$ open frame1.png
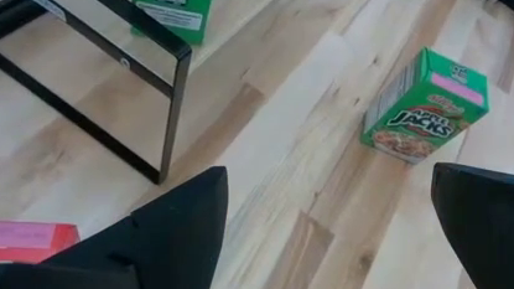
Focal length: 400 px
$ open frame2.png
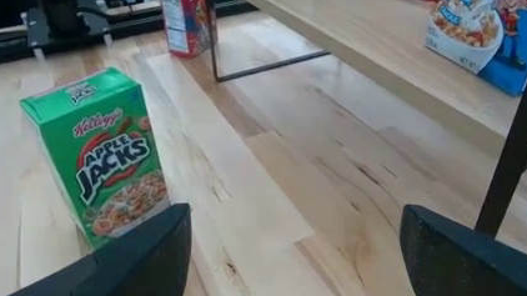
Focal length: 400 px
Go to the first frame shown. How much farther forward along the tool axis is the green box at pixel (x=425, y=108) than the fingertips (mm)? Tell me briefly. Something like 256 mm.
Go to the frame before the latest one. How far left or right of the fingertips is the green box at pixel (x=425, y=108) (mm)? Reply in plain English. 113 mm right to line up with the green box at pixel (x=425, y=108).
